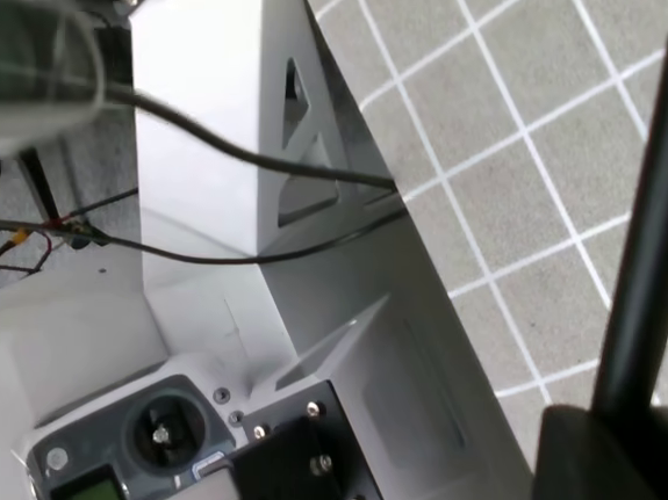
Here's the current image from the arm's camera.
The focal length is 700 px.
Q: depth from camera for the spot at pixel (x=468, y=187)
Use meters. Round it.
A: 0.31 m.
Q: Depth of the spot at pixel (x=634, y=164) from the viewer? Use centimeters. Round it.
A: 27 cm.
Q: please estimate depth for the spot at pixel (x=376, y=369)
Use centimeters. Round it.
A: 46 cm.
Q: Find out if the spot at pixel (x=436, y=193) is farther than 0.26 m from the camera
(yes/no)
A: Yes.
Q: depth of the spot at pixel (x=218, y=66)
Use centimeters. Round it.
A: 40 cm.
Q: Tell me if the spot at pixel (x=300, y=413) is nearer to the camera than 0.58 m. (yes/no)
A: Yes.
